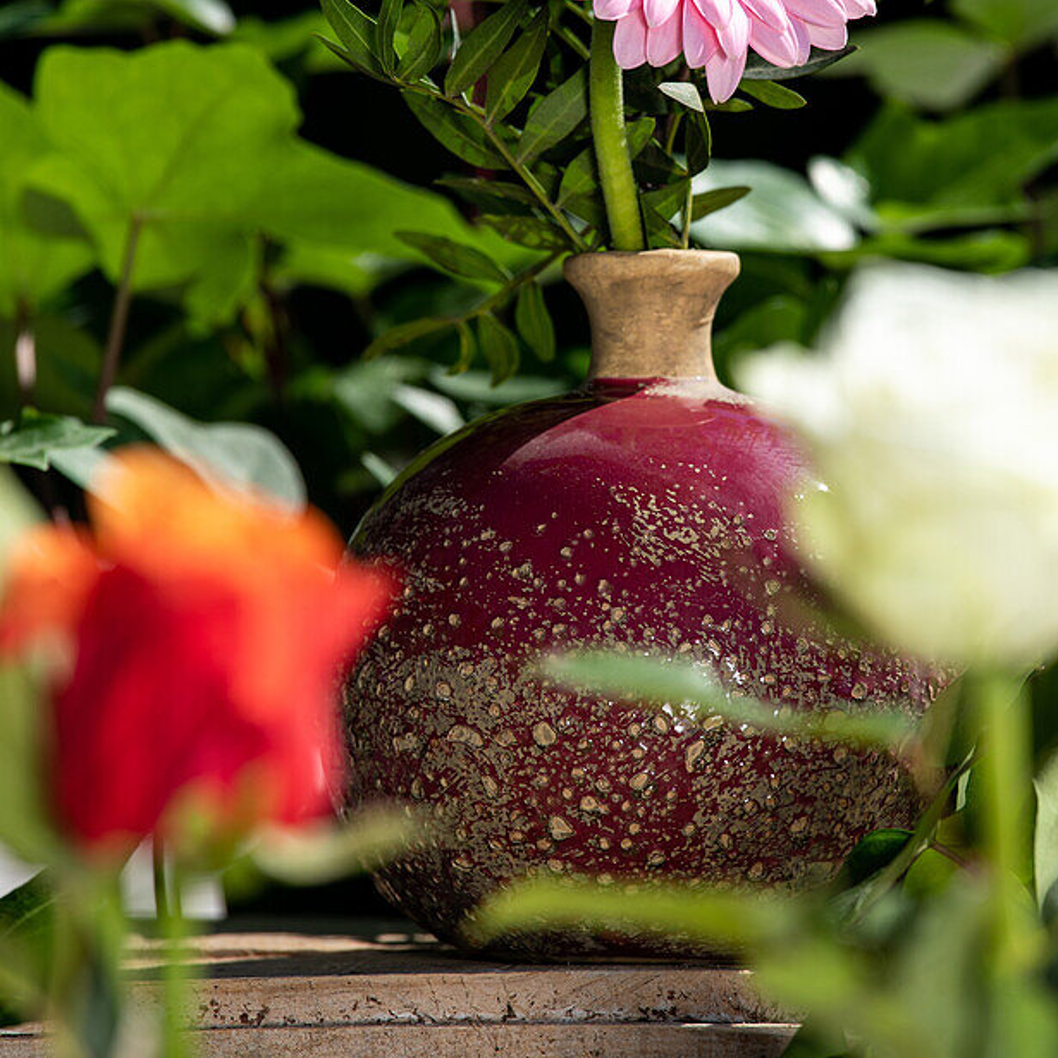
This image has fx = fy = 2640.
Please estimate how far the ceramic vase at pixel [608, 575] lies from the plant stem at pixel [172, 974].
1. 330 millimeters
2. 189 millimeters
2.
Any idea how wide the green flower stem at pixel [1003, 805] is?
8 millimeters
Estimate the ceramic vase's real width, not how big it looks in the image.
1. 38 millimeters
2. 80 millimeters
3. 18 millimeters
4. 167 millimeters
4.
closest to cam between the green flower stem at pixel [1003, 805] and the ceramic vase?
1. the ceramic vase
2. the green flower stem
2.
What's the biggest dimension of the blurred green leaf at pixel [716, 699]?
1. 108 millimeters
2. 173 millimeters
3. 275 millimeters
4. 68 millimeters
4.
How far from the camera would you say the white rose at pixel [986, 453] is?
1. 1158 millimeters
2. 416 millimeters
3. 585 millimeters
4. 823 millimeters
2.
